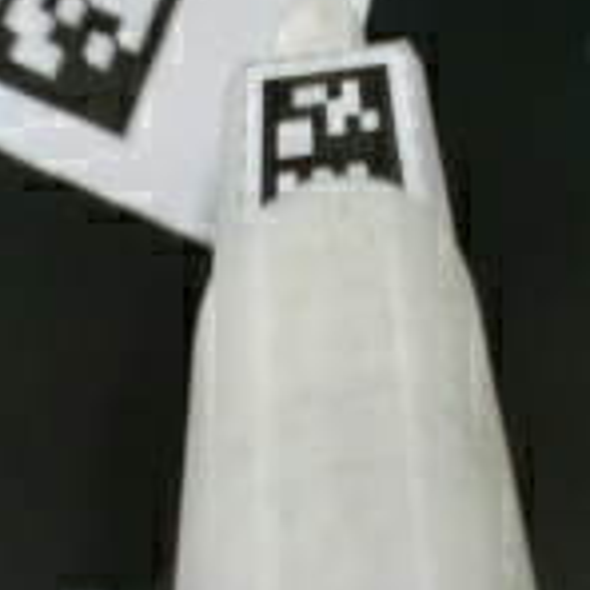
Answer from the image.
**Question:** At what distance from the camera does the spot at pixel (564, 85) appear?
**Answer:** roughly 15.9 centimetres

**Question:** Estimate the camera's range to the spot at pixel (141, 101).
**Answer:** roughly 15.8 centimetres

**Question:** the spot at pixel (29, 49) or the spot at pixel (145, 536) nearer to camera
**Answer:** the spot at pixel (145, 536)

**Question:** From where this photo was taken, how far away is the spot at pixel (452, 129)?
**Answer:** roughly 15.4 centimetres

